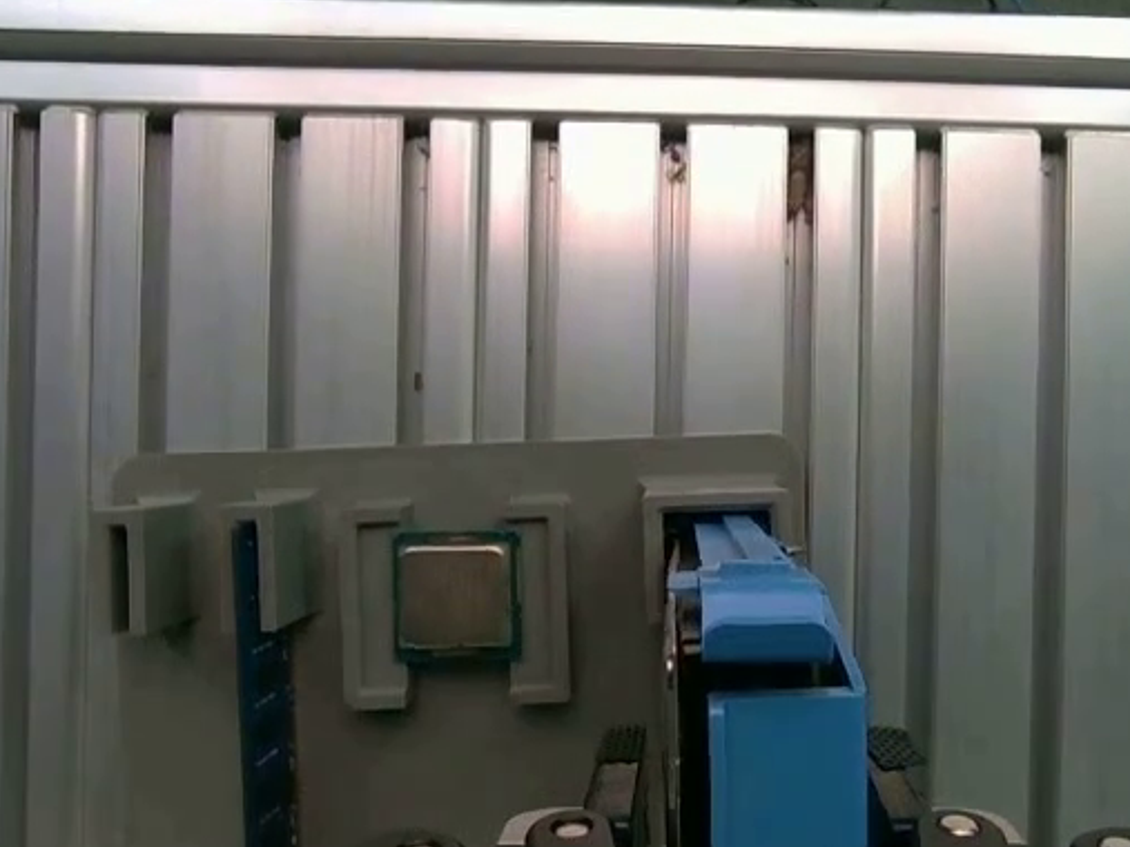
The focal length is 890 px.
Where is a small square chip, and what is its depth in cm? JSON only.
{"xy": [458, 596], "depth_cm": 25.1}
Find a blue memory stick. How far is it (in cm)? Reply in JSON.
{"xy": [261, 709], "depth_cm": 24.4}
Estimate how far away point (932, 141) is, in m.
0.281
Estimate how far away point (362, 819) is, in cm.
26.3
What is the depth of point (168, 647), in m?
0.263
